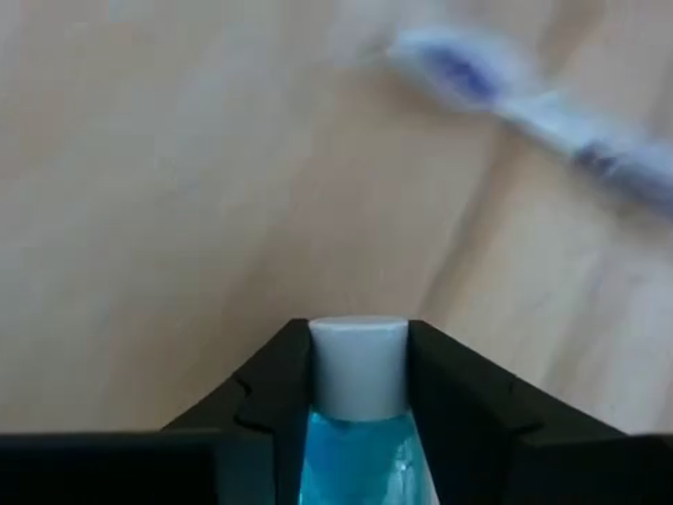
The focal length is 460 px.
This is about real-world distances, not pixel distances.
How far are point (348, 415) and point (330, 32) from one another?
0.09 m

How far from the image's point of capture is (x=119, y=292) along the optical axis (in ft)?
0.31

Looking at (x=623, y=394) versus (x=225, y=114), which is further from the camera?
(x=623, y=394)

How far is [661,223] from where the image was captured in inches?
5.71

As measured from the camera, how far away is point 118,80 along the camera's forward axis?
9.6 centimetres

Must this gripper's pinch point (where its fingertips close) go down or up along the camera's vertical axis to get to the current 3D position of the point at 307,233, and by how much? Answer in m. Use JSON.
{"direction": "up", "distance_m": 0.025}

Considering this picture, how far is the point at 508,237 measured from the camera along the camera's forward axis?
12.7cm

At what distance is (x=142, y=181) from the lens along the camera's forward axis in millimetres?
97

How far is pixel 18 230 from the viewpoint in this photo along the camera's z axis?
0.293 feet

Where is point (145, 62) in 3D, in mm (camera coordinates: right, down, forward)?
(-42, -42, 97)

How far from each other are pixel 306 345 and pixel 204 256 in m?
0.03

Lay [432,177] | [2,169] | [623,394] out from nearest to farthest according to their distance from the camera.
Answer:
1. [2,169]
2. [432,177]
3. [623,394]

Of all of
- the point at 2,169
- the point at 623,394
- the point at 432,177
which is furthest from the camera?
the point at 623,394

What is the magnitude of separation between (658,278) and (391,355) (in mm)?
103

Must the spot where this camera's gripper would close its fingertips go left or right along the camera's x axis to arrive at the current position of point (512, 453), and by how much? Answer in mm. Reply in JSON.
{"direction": "right", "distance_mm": 18}

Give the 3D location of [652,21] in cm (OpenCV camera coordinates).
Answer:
(9.8, -7.1, 14.5)

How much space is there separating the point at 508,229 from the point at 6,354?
0.12 metres

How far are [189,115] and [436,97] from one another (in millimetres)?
63

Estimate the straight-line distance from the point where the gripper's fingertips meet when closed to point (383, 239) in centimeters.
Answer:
2.5

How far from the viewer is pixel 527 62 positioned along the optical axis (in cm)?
12.9

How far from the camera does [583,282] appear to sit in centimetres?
13.6

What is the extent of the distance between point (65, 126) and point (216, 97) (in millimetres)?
32

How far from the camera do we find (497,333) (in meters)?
0.13

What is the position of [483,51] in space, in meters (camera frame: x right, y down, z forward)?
(0.039, -0.054, 0.125)

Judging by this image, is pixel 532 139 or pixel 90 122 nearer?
pixel 90 122

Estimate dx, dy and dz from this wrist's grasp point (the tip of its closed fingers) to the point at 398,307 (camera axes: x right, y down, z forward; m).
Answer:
(0.011, -0.006, 0.007)
